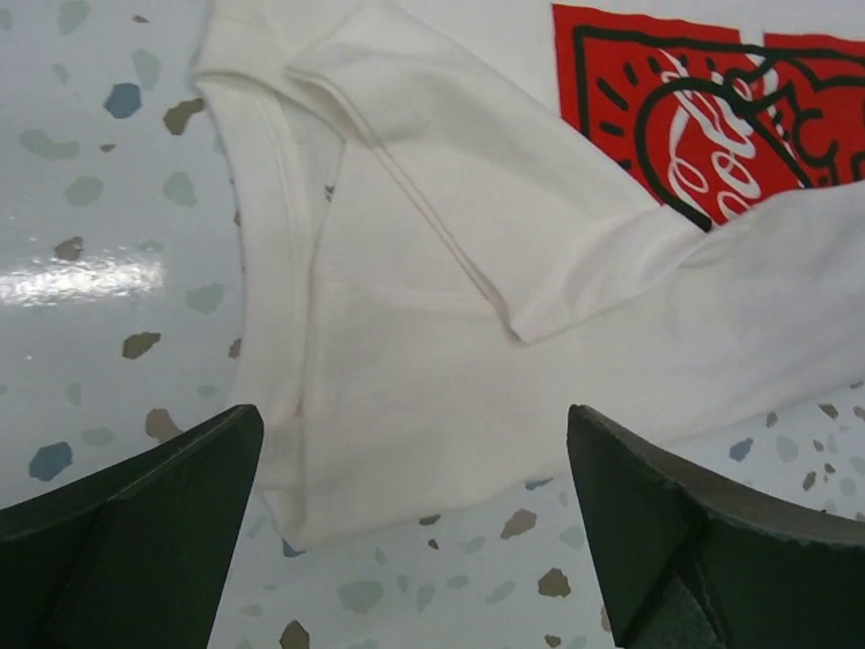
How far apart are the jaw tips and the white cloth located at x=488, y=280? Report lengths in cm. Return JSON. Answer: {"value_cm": 12.5}
